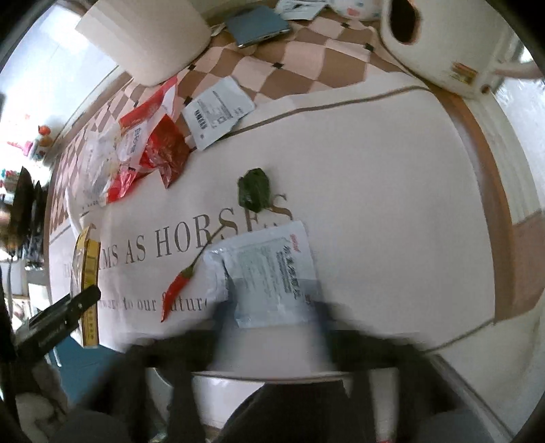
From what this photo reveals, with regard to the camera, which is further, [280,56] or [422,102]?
[280,56]

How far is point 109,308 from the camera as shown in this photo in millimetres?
211

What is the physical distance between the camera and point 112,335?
208mm

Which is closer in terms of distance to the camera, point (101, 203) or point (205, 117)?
point (205, 117)

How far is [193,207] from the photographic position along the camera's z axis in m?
0.189

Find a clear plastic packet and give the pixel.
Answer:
(268, 272)

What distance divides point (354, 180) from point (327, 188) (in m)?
0.024

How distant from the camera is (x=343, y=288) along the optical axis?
145 millimetres

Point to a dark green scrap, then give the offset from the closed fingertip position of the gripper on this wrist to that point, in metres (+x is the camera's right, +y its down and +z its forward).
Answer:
(253, 187), offset (-0.016, -0.072, 0.040)

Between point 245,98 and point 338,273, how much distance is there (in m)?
0.196

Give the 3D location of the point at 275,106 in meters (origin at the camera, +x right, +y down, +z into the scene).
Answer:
(0.004, -0.123, 0.180)

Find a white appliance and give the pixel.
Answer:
(439,44)

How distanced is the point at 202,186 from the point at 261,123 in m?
0.084

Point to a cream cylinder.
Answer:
(146, 37)

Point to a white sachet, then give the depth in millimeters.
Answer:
(218, 111), 198 millimeters

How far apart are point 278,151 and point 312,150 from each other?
30mm

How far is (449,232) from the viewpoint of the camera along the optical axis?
0.125 meters

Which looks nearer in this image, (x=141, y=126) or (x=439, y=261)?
(x=439, y=261)

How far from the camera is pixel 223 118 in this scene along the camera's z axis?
194 mm

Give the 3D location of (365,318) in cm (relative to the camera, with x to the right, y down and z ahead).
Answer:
(7.2, 6.6, 13.8)

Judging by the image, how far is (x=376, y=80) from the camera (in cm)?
15.3

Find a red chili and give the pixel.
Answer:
(177, 286)

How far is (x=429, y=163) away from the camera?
134 mm
